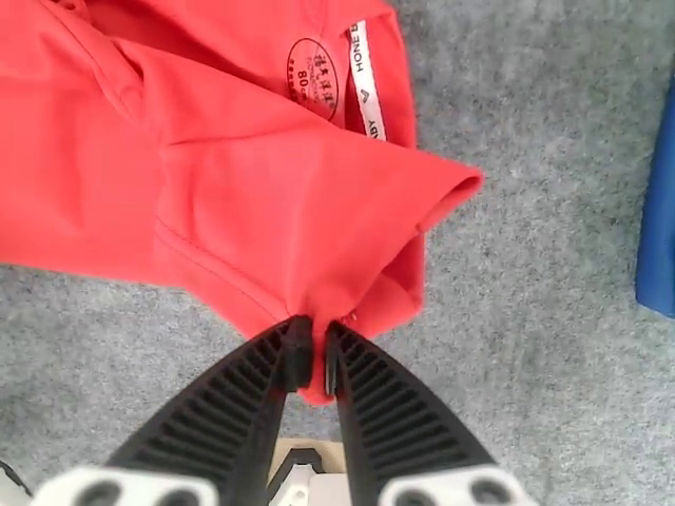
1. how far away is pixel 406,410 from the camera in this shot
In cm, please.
9.6 centimetres from the camera.
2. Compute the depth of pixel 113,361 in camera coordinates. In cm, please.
Looks like 24.6 centimetres.
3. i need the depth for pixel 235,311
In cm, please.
19.0 centimetres.
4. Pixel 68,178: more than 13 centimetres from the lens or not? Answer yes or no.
yes
